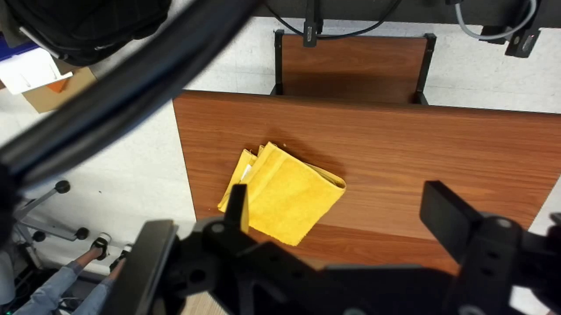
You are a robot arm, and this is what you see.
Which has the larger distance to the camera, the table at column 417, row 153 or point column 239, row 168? Point column 239, row 168.
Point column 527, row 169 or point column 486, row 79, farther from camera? Point column 486, row 79.
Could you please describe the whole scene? The camera looks down past dark gripper parts at a reddish-brown table with a folded yellow cloth on it. A brown chair stands at the table's far side, with black equipment and cables above it. On the left, a black bag and part of a person's legs and feet can be seen over a pale floor.
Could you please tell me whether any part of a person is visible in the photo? Yes, legs and feet.
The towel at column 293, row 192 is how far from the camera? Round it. 56cm.
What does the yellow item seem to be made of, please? Fabric.
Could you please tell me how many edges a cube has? A cube has twelve edges.
